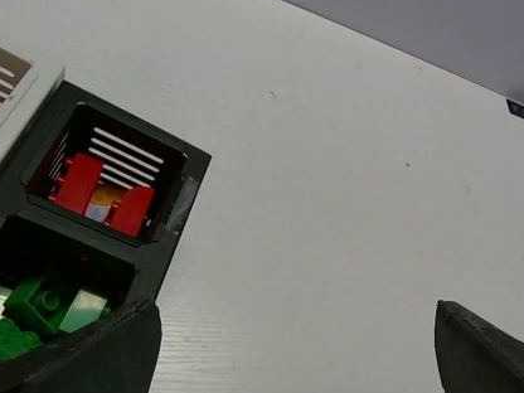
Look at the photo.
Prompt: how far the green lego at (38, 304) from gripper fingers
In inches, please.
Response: 9.6 inches

